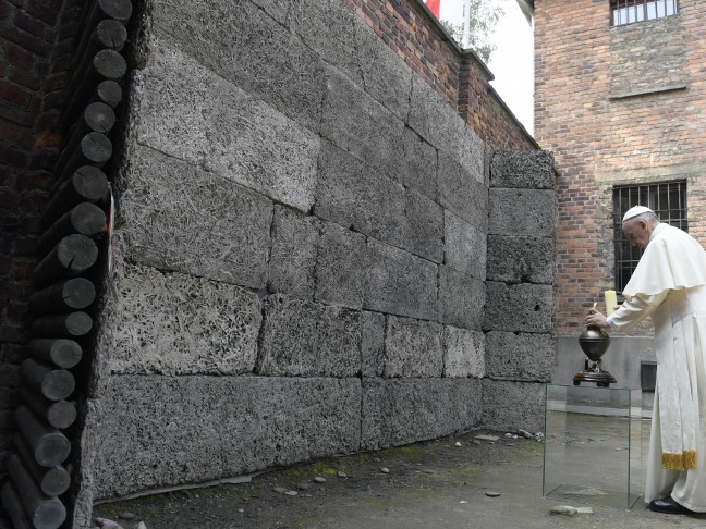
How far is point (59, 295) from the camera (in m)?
1.966
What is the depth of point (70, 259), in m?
1.938
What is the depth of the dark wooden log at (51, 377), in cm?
193.3
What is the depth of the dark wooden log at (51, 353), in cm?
194.6
